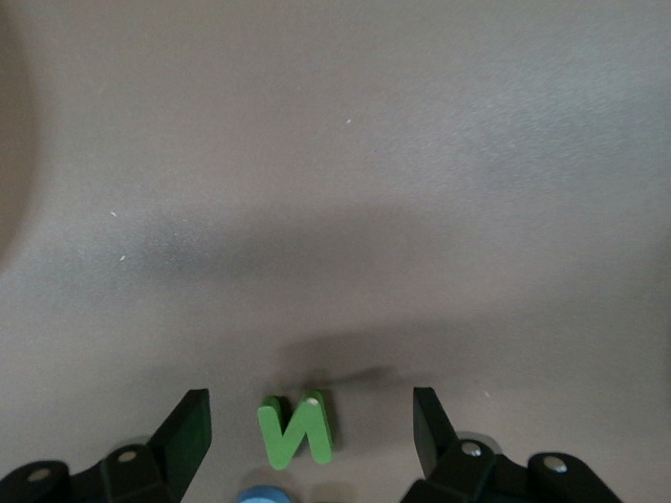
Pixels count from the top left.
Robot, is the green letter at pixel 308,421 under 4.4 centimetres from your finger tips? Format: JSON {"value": true}
